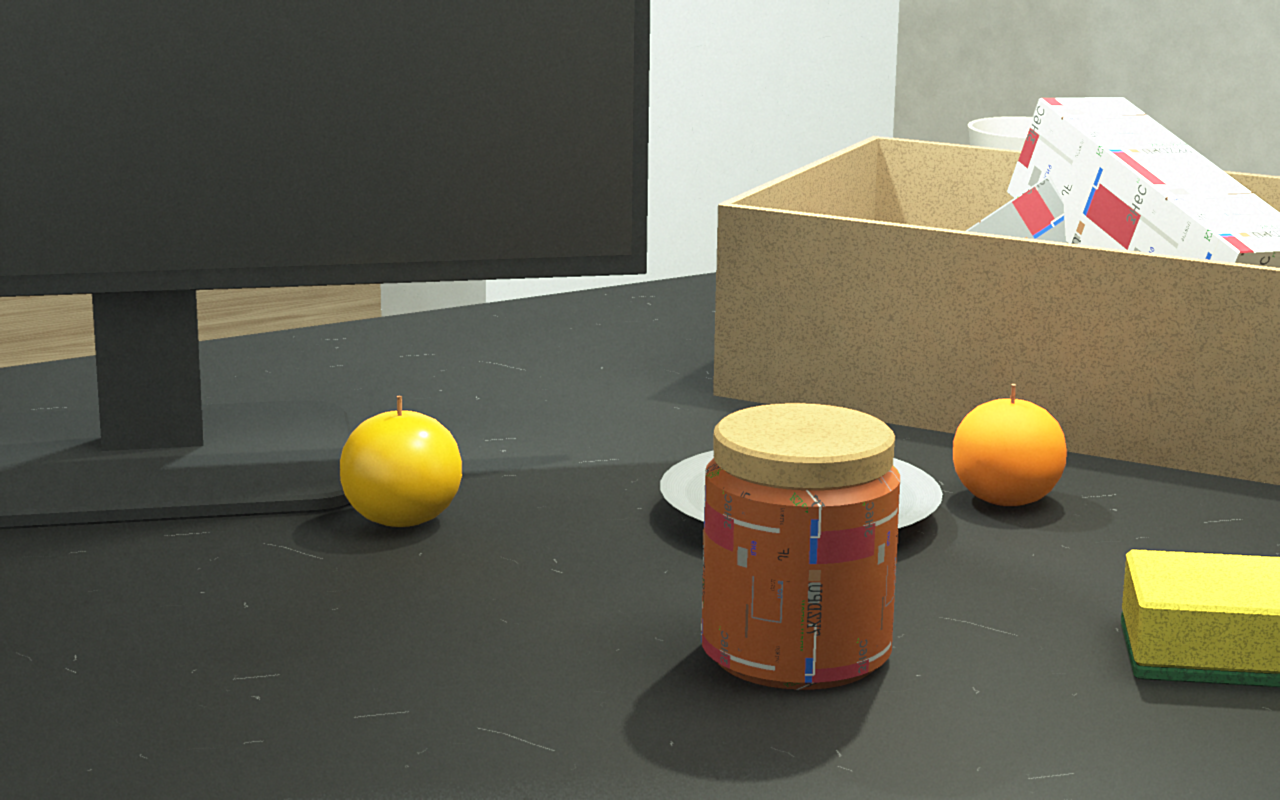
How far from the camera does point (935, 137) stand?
15.059ft

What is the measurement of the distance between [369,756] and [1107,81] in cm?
368.8

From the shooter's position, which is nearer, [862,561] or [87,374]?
[862,561]

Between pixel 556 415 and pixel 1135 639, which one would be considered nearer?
pixel 1135 639

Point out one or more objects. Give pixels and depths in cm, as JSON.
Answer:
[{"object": "jar", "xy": [800, 545], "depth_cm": 91.7}]

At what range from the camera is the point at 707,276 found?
1.638 meters

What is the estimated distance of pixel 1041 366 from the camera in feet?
4.099

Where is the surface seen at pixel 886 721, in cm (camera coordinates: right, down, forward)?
(10.3, 13.4, 91.5)

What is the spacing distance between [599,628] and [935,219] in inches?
24.17

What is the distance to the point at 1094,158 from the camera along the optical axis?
4.326ft

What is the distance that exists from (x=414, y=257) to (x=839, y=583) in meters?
0.375

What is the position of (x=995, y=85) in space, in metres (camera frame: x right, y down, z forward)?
(0.727, -0.644, 4.480)

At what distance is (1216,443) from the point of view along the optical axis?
1.215 meters

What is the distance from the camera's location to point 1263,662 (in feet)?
3.111

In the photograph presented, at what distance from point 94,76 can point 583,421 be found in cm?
34.8

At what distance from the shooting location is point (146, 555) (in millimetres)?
1084

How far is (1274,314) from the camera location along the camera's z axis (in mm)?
1181

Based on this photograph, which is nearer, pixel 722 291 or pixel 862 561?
pixel 862 561
